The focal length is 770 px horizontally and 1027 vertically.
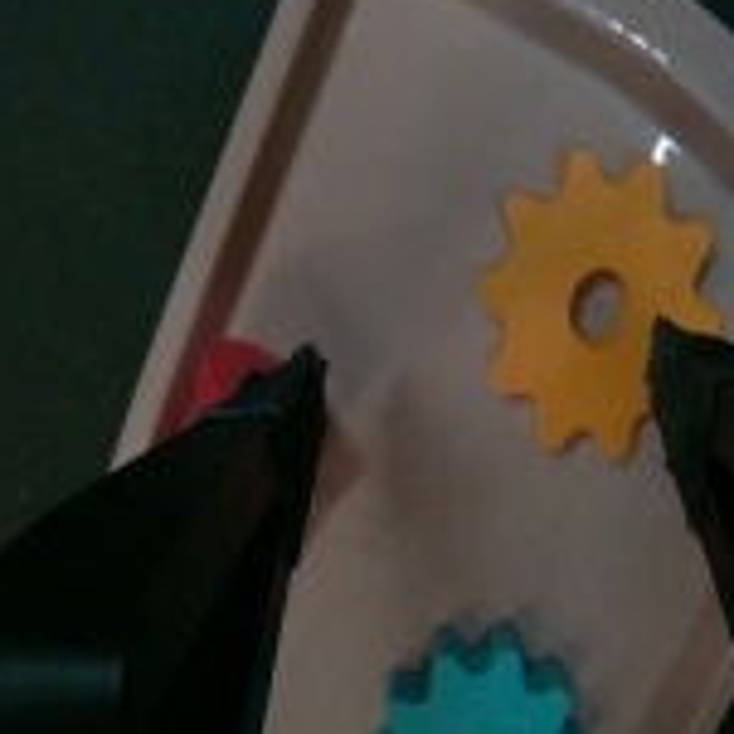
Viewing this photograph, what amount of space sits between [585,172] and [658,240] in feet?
0.061

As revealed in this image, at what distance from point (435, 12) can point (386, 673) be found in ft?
0.393

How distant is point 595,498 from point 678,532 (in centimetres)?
2.1

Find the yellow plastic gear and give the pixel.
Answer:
(600, 294)

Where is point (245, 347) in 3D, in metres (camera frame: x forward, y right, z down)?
(0.175, -0.027, -0.003)

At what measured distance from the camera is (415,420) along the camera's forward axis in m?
0.178

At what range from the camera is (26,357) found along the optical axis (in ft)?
0.609

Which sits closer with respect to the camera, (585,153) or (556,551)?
(585,153)

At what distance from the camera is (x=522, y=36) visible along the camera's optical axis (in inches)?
6.08

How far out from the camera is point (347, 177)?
0.166 metres

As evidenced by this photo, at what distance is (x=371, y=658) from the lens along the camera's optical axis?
19.5 centimetres

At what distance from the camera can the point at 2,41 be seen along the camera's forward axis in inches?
6.63

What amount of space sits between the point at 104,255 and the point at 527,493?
105mm

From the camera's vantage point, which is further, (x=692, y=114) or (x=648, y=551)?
(x=648, y=551)

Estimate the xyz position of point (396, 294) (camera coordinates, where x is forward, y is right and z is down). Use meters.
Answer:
(0.171, 0.007, -0.012)

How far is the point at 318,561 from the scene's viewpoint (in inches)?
7.48

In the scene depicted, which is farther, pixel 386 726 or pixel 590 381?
pixel 386 726

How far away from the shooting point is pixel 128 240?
0.176 m
